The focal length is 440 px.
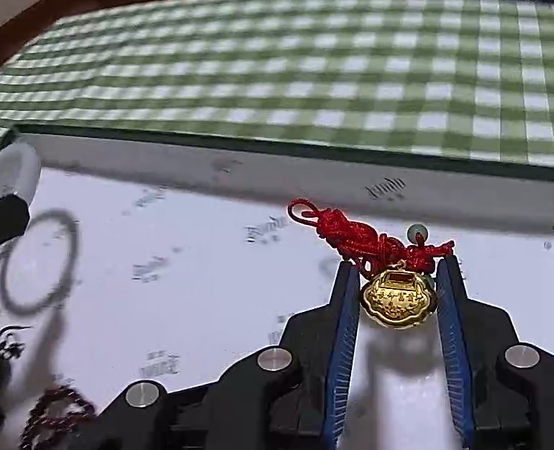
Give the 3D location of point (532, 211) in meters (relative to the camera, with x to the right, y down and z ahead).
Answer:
(0.095, -0.003, 0.147)

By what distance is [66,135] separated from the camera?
9.39 inches

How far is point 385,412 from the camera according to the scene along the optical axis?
0.455 ft

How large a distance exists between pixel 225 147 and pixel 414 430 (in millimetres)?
134

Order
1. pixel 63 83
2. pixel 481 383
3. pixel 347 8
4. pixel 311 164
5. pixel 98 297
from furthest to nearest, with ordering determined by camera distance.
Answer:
1. pixel 63 83
2. pixel 347 8
3. pixel 98 297
4. pixel 311 164
5. pixel 481 383

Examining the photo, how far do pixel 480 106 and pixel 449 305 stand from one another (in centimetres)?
16.6

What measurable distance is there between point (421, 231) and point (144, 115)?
233 mm

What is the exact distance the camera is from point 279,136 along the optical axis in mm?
239

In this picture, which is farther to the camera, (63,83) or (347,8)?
(63,83)

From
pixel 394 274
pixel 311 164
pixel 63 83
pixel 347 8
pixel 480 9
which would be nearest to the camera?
pixel 394 274

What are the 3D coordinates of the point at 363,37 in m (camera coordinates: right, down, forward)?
(0.057, -0.131, 0.286)

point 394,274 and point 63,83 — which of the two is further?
point 63,83

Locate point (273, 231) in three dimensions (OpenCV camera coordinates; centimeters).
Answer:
(-0.1, 0.3, 19.3)

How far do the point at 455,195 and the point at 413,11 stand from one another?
205mm

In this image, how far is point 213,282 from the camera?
18.8cm

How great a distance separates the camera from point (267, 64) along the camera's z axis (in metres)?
0.299

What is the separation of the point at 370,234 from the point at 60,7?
2.461 m

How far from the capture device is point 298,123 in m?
0.244

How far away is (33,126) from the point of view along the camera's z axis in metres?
0.252

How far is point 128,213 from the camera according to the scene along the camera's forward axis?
0.745 feet

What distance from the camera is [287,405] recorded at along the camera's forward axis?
0.077 metres

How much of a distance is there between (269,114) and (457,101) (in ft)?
0.362
